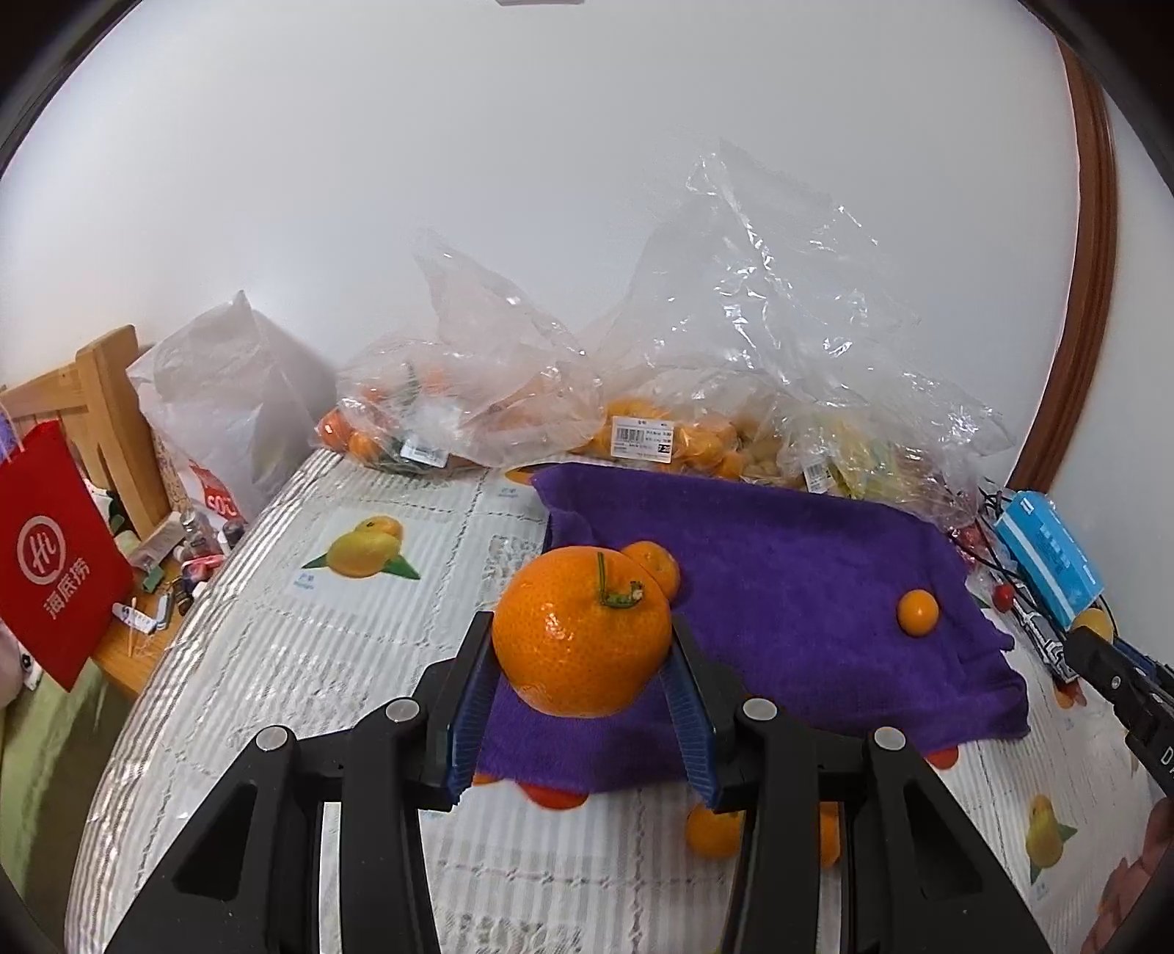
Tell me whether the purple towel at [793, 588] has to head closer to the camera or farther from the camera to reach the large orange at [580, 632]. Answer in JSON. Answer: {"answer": "closer"}
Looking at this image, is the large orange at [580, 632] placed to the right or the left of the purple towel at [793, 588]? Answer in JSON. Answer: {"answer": "left"}
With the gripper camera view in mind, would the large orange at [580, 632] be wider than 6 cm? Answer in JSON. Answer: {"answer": false}
